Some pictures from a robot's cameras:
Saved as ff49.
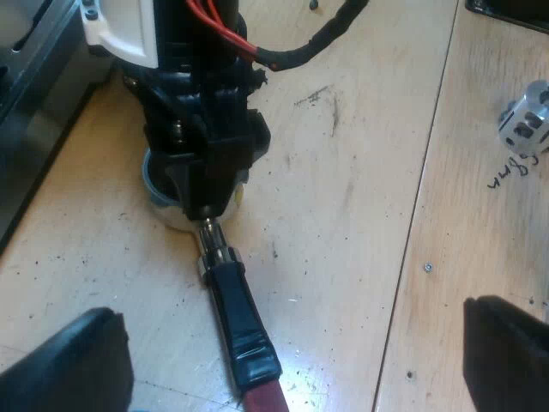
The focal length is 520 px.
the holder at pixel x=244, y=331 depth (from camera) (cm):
29.0
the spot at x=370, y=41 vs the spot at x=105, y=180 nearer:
spot at x=105, y=180
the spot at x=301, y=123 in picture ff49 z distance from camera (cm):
38.4
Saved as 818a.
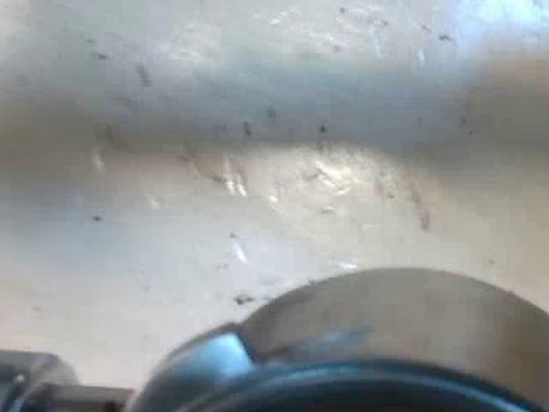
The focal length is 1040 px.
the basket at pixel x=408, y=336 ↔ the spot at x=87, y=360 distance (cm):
17.6
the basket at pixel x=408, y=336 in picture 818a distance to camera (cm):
10.9
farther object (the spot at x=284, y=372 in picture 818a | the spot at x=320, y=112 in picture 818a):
spot at x=320, y=112 in picture 818a
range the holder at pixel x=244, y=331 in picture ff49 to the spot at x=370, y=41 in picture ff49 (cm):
26.7
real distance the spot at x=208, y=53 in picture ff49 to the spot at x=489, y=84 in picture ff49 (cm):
28.2
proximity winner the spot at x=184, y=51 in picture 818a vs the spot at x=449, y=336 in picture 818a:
spot at x=449, y=336 in picture 818a
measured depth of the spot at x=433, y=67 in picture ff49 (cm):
42.1
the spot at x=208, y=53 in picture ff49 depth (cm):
22.0
